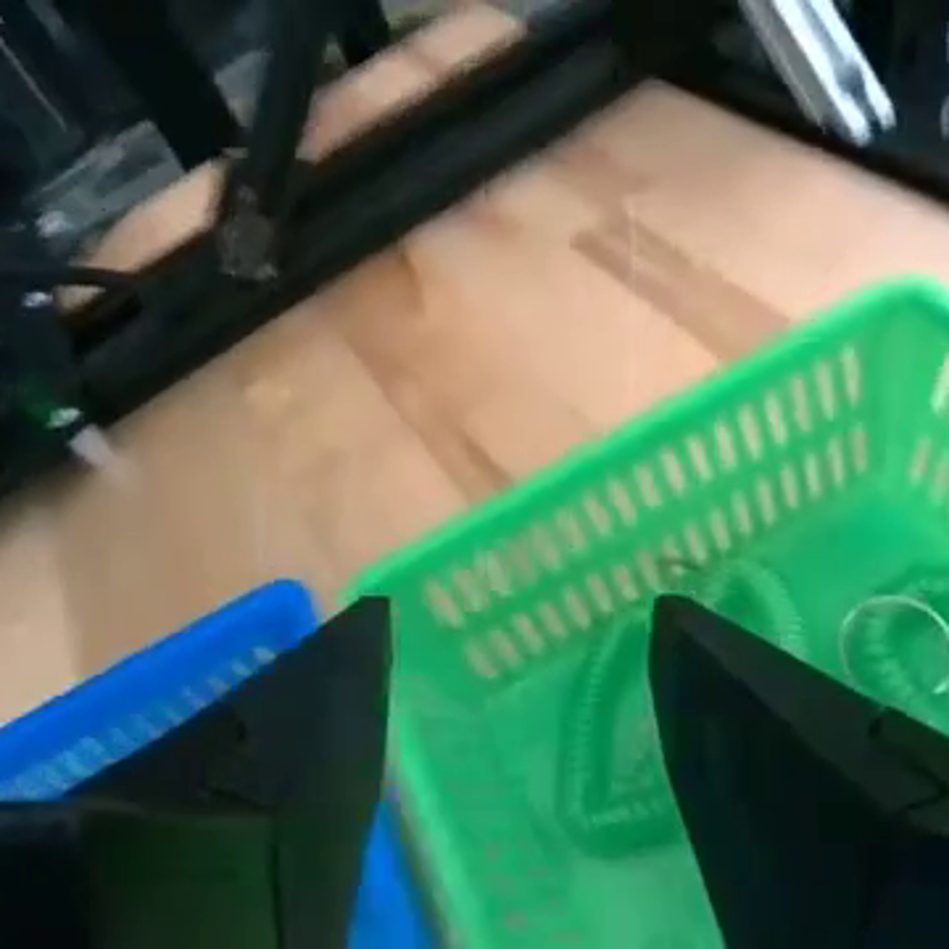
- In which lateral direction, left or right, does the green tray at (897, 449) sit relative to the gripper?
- Right
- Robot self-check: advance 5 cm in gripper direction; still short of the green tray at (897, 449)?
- Yes
